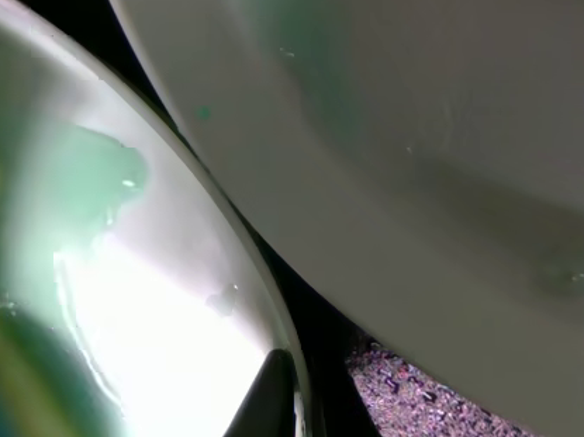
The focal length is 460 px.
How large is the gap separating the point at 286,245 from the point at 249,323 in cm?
2.5

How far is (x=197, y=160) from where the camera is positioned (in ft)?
0.299

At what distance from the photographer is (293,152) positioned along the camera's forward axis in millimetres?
88

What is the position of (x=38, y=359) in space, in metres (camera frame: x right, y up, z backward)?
(-0.069, -0.039, -0.125)

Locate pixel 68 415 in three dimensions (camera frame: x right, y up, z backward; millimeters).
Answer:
(-62, -55, -127)

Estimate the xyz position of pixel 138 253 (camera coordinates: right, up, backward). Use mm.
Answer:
(-36, -8, -107)

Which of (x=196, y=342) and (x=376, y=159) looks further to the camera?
(x=196, y=342)

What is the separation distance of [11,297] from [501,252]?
0.121 meters

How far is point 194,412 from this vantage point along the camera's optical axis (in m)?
0.115

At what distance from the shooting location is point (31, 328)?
0.123 metres

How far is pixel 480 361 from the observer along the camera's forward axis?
82 mm

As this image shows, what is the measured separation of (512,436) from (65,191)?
116 mm

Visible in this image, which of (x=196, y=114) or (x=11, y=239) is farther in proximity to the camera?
(x=11, y=239)

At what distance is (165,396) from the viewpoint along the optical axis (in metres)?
0.117

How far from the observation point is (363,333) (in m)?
0.099

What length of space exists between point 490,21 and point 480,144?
0.020 metres

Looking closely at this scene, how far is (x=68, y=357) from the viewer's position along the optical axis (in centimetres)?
12.3

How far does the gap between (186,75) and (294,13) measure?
0.075ft

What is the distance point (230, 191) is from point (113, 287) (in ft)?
0.149

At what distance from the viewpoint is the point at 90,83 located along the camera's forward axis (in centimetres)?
9.5

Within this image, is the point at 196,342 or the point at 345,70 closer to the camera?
the point at 345,70
